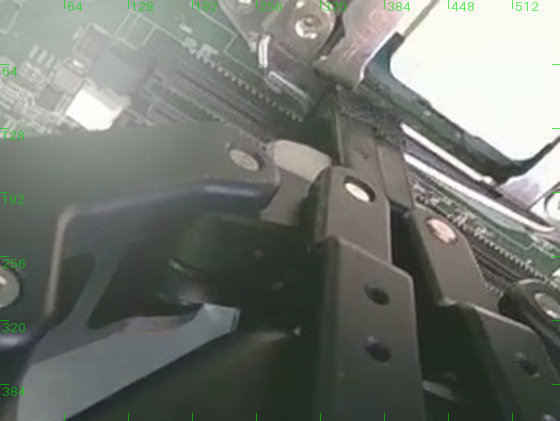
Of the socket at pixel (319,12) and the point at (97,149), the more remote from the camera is the socket at pixel (319,12).
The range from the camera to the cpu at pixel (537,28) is 140 millimeters.
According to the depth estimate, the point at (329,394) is 76 millimeters from the camera.
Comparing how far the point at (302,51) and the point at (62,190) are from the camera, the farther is the point at (302,51).
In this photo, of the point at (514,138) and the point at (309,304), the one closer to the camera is the point at (309,304).
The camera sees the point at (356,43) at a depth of 145 millimeters.
